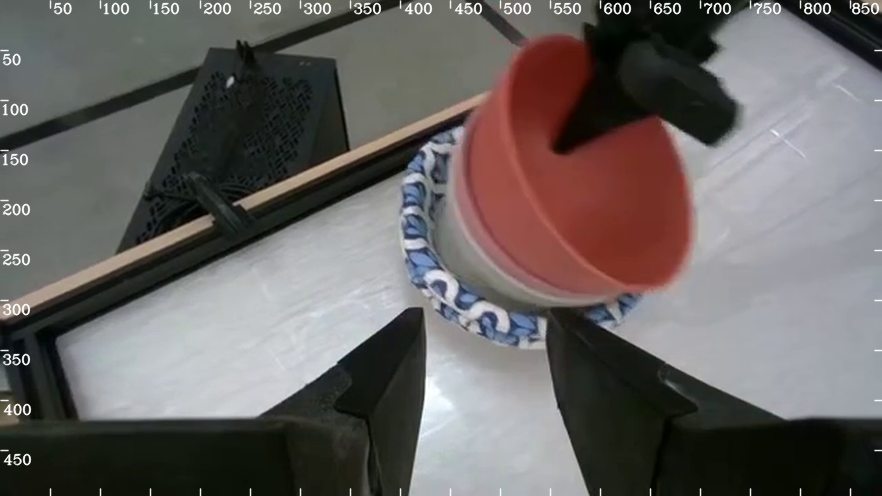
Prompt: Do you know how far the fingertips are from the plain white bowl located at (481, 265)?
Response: 0.16 m.

